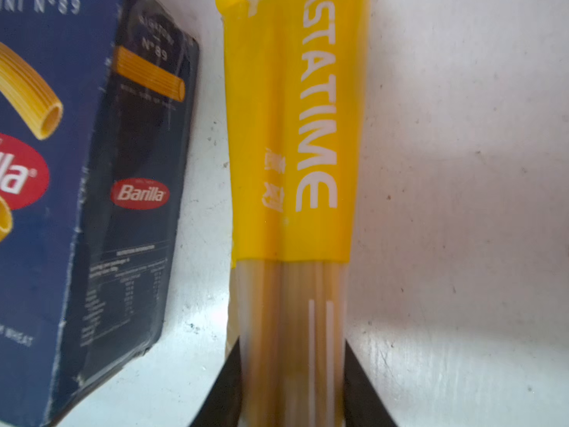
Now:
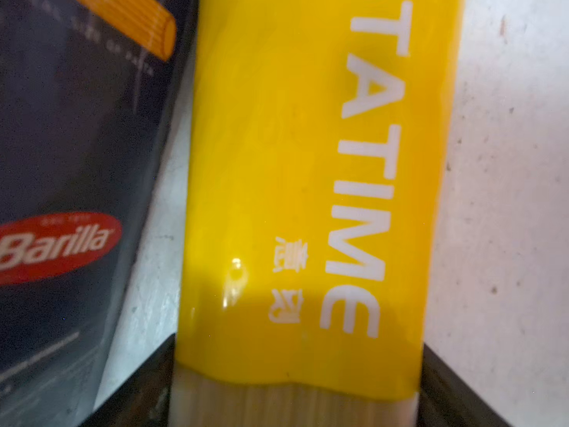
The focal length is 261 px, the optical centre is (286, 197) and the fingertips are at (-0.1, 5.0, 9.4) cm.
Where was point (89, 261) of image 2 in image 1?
[156, 206]
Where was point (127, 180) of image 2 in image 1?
[168, 166]
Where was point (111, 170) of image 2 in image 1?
[161, 160]
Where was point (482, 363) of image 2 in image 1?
[389, 245]
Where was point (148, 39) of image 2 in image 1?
[172, 93]
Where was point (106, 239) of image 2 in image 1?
[162, 196]
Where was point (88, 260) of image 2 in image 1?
[155, 205]
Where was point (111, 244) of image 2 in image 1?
[165, 200]
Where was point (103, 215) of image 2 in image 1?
[159, 183]
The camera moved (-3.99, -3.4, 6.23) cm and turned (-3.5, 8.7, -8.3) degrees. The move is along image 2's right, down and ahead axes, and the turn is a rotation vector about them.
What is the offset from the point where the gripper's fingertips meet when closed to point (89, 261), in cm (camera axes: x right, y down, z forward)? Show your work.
In image 1: (156, 206)
Lens distortion: small
With the camera's turn undone = (156, 206) rotated by (3.5, -8.7, 8.3) degrees = (103, 166)
Parallax in y = 166 − 261 = -95 px
Pixels from centre = 166 − 197 = -31 px
Depth = (focal length × move down − pixels from centre × move ahead) / parallax = (261 × (-3.4) − (-31) × 6.23) / (-95) = (-887.4 − (-193.13)) / (-95) = -694.27 / (-95) = 7.3 cm
Right of the camera = (x − centre x) × depth / focal length = (89 − 286) × 7.3 / 261 = -5.5 cm
Down from the camera = (y − centre y) × depth / focal length = (261 − 197) × 7.3 / 261 = 1.8 cm
Offset = (right, down, depth) − fingertips = (-5.5, 1.8, 7.3) − (-0.1, 5.0, 9.4) = (-5.4, -3.2, -2.1) cm
Would closing now pinch that exact spot? no
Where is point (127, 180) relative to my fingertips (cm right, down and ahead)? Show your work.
In image 1: (168, 166)
Lens distortion: small
With the camera's turn undone = (168, 166) rotated by (3.5, -8.7, 8.3) degrees = (122, 125)
Parallax in y = 125 − 180 = -55 px
Pixels from centre = 125 − 197 = -72 px
Depth = (focal length × move down − pixels from centre × move ahead) / parallax = (261 × (-3.4) − (-72) × 6.23) / (-55) = (-887.4 − (-448.56)) / (-55) = -438.84 / (-55) = 8.0 cm
Right of the camera = (x − centre x) × depth / focal length = (127 − 286) × 8.0 / 261 = -4.9 cm
Down from the camera = (y − centre y) × depth / focal length = (180 − 197) × 8.0 / 261 = -0.5 cm
Offset = (right, down, depth) − fingertips = (-4.9, -0.5, 8.0) − (-0.1, 5.0, 9.4) = (-4.8, -5.5, -1.4) cm
Would closing now pinch that exact spot? no
